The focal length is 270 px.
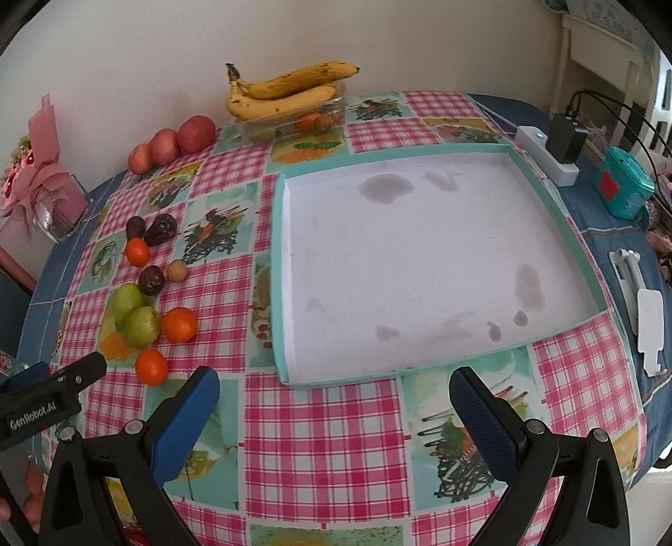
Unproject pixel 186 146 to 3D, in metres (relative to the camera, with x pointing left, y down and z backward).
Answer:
(0.282, -0.246, -0.423)

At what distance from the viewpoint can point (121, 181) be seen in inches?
19.25

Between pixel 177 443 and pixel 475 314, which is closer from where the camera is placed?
pixel 177 443

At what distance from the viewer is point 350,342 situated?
0.208m

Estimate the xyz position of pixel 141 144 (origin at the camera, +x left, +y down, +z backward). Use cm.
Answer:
(41.8, -28.9, -43.2)

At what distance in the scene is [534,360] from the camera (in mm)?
173

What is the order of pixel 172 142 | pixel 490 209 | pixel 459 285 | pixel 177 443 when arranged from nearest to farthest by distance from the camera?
pixel 177 443, pixel 459 285, pixel 490 209, pixel 172 142

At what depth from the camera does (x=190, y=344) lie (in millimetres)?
230

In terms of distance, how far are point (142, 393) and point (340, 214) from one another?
27.9 centimetres

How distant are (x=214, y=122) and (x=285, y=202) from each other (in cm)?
37.4

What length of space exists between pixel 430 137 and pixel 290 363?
0.338m

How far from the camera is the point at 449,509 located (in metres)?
0.123

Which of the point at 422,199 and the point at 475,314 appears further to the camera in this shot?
the point at 422,199

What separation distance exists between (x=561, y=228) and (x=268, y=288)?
308mm

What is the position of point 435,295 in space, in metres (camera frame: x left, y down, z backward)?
(-0.083, 0.018, -0.216)

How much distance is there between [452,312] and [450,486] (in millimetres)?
137

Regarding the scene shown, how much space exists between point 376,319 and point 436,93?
0.480m

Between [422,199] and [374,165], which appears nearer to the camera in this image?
[422,199]

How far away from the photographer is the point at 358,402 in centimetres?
18.4

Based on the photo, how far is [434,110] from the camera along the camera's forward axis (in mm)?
397

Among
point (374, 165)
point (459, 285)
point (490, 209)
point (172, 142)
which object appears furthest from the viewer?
point (172, 142)

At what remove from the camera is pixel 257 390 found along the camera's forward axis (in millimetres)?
199

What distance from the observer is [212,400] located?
3.62 inches
